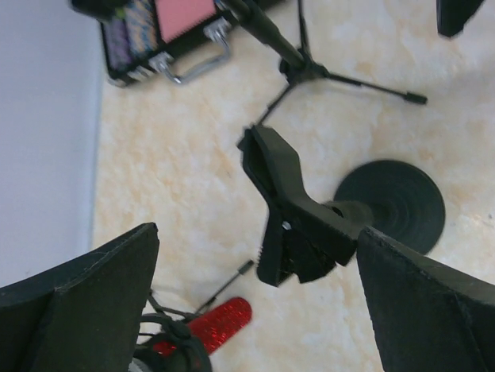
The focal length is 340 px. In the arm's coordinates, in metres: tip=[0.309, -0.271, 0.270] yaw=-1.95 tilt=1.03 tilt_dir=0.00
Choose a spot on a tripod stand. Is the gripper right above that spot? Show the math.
Tripod stand: pixel (301, 69)
Spot straight below the gripper: (378, 219)
Error right in the image ~ -0.062 m
Error up in the image ~ 0.155 m
Image right, in the arm's axes = (cos(yaw), sin(yaw)) = (cos(-1.95), sin(-1.95)) = (-0.370, -0.929)
Image up, in the arm's axes = (-sin(yaw), cos(yaw)) = (0.929, -0.370)
Move = error right * image right + error up * image up = -0.062 * (-0.370, -0.929) + 0.155 * (0.929, -0.370) = (0.167, 0.000) m
Target = tip + move = (0.309, -0.271) + (0.167, 0.000) = (0.476, -0.271) m
Distance to move = sqrt(0.167**2 + 0.000**2) = 0.167 m
Lined up (within 0.02 m)? 0.167 >= 0.02, so no
